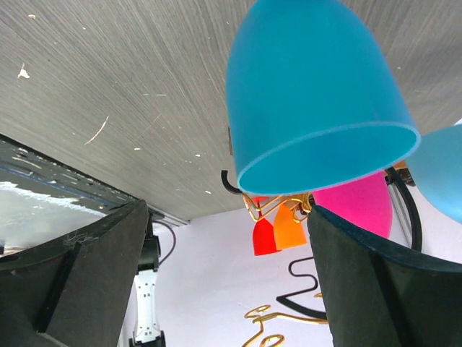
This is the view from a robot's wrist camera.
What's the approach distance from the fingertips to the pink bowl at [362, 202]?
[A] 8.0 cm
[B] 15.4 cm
A
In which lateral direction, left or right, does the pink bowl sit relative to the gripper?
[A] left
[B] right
B
